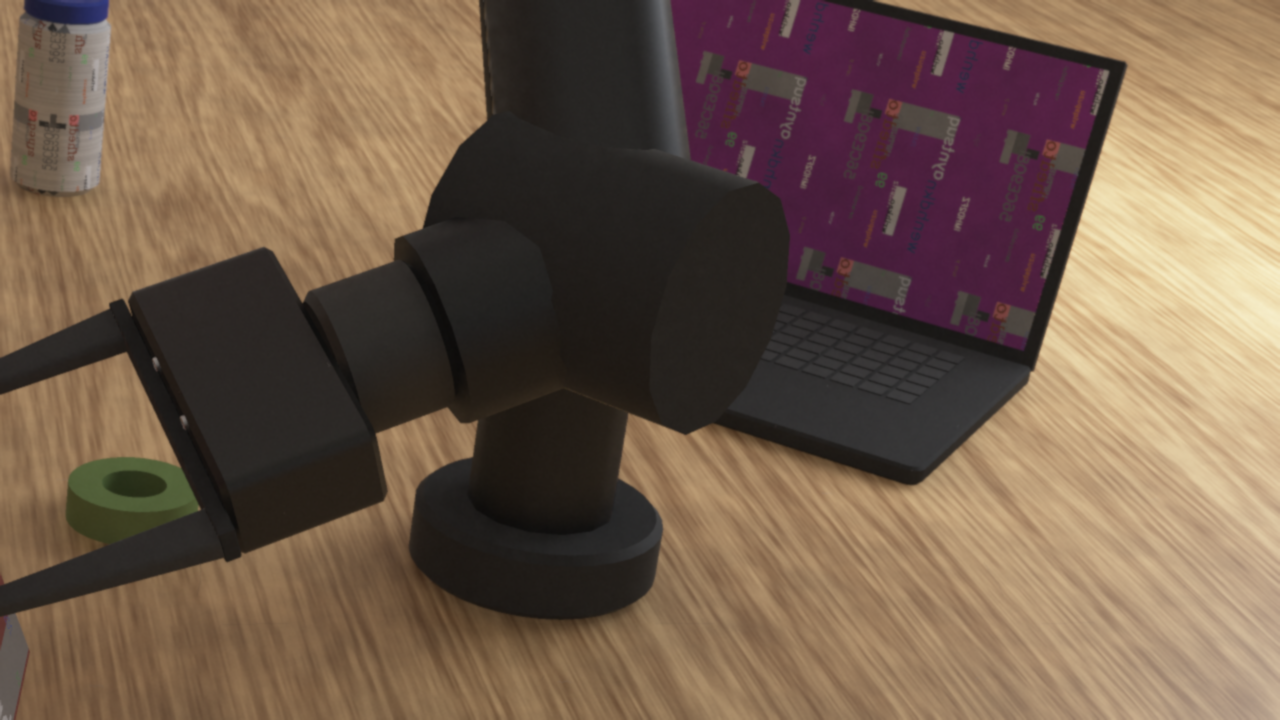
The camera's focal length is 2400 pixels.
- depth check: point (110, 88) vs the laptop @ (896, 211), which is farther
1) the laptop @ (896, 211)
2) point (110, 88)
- 2
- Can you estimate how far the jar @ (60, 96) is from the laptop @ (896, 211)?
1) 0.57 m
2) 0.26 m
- 1
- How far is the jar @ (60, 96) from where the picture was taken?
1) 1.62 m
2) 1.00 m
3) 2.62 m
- 1
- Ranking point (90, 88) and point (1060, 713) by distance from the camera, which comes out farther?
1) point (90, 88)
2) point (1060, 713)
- 1
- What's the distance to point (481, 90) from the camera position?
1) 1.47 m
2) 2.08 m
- 2
